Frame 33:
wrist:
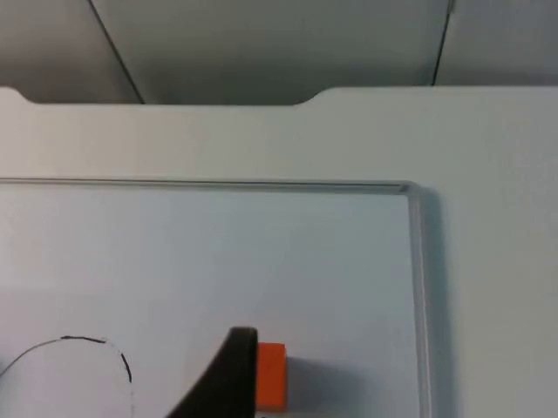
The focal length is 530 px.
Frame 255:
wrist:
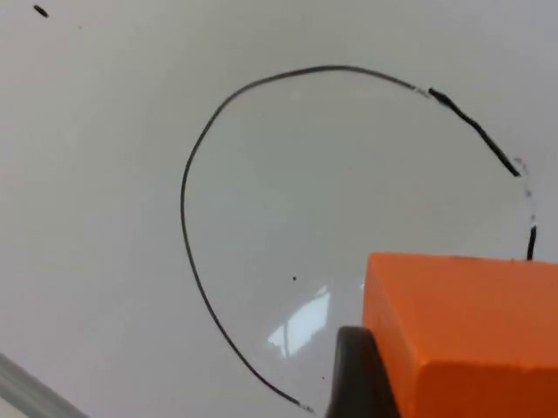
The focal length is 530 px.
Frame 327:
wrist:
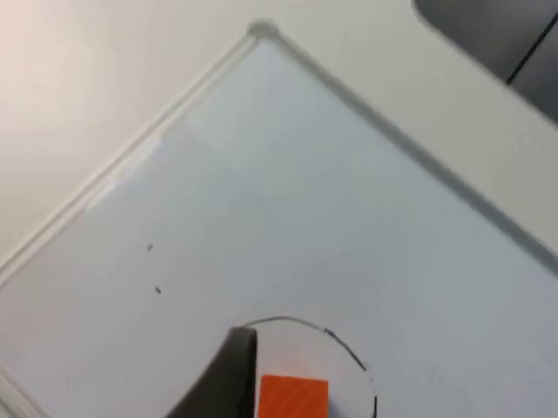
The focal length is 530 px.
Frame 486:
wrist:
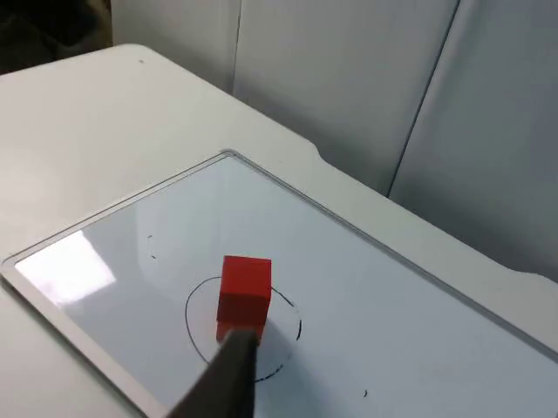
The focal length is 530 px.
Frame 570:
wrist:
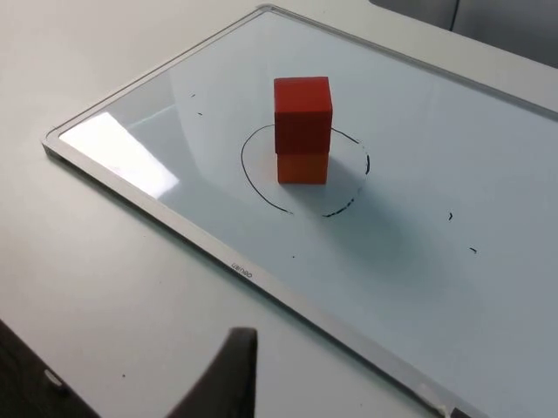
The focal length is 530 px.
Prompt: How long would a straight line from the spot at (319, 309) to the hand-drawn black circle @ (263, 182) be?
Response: 15.5 cm

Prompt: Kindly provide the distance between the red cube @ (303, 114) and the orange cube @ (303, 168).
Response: 7.1 cm

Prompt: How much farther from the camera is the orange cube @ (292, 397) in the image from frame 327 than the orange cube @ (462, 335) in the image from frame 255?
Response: 26.0 cm

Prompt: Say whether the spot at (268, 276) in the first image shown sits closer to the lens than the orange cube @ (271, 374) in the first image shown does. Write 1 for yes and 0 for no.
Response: 0

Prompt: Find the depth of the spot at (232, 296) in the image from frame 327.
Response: 44.9 cm

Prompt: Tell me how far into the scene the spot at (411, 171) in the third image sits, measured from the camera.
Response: 49.4 cm

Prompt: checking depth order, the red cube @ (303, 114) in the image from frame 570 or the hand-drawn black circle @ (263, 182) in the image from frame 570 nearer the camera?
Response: The red cube

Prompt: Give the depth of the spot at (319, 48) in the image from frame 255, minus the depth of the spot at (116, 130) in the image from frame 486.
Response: -66.6 cm

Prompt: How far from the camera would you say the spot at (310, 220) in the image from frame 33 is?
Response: 55.5 cm

